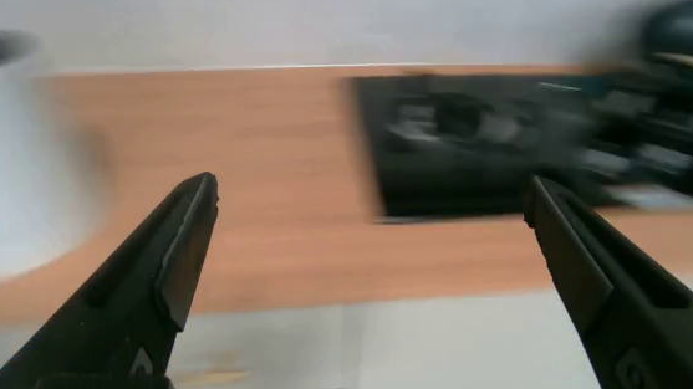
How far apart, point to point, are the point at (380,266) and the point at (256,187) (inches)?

8.0

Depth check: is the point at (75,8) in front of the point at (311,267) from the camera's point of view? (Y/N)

N

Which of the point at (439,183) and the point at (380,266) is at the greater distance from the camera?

point at (439,183)

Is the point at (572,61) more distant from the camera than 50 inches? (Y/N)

N

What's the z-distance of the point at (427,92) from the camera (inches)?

29.3

